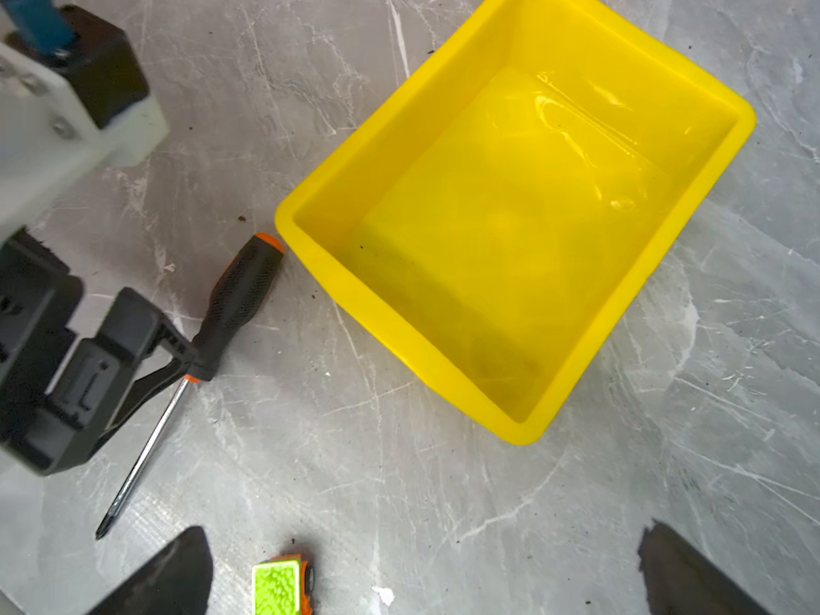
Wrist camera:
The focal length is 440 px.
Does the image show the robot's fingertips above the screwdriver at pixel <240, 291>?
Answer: No
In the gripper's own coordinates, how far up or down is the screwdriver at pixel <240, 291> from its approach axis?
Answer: Down 0.028 m
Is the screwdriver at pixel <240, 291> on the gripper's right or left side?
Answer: Left
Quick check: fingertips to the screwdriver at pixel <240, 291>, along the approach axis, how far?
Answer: 0.187 m
